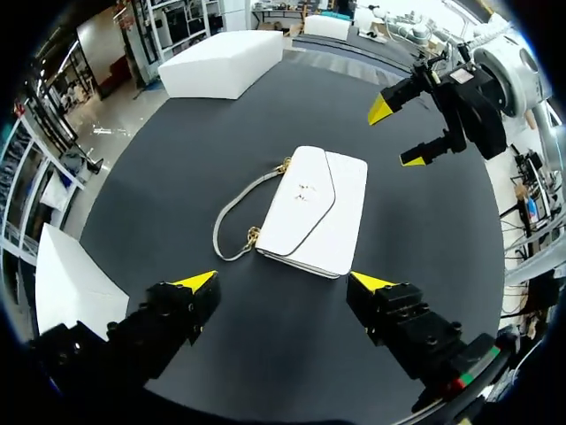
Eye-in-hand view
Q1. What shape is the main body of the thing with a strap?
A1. Roughly rectangular.

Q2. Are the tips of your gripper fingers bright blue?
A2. No, they're yellow.

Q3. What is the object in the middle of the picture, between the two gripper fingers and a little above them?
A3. It is a white handbag with a flap and a wrist strap.

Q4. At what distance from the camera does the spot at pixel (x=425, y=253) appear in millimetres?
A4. 293 mm

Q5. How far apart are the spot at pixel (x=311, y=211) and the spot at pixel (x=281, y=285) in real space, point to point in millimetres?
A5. 126 mm

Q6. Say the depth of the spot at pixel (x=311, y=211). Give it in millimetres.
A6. 268 mm

